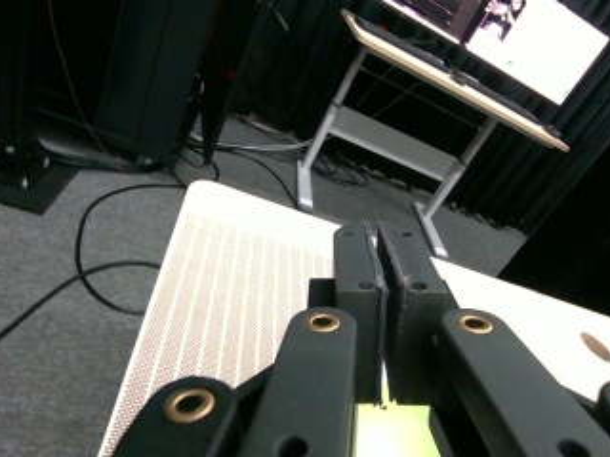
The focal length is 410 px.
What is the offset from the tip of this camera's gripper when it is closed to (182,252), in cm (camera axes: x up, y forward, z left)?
(-1.3, 23.1, 11.8)

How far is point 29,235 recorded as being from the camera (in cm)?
109.8

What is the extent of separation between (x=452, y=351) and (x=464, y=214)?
2709 millimetres

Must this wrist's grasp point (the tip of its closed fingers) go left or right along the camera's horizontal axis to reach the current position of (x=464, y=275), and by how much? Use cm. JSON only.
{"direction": "right", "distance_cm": 18.8}

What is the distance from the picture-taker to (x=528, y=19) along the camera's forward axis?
1.686m

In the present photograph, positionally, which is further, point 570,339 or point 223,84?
point 223,84

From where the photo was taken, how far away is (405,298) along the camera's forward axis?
7.6cm

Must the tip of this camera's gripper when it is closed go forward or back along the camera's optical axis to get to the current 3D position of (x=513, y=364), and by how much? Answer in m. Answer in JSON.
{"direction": "back", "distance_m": 0.054}

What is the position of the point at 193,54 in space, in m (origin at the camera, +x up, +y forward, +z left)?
(0.538, 1.291, 0.341)

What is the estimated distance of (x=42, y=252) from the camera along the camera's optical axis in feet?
3.532

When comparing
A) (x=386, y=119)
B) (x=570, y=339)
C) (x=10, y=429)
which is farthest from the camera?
(x=386, y=119)

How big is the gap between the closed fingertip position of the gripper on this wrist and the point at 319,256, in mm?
308

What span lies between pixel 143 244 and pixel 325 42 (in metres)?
1.337

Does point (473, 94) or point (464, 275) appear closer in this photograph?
point (464, 275)

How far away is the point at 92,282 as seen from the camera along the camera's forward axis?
1063mm

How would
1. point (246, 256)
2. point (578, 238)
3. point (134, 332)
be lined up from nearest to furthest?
point (246, 256) < point (134, 332) < point (578, 238)

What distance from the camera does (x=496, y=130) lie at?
2.242 meters

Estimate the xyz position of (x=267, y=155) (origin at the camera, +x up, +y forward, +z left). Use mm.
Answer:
(360, 2042, 178)

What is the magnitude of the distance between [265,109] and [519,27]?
1.251 m

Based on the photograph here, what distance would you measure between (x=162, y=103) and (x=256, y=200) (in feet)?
3.522

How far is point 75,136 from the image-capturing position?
4.711 feet

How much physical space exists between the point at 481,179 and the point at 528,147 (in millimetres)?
317

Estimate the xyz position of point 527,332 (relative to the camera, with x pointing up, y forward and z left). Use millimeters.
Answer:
(-124, 474, -265)

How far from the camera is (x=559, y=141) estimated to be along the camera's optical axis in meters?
1.630

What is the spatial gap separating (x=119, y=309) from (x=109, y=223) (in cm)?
31.7

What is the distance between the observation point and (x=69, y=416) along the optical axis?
2.671 feet
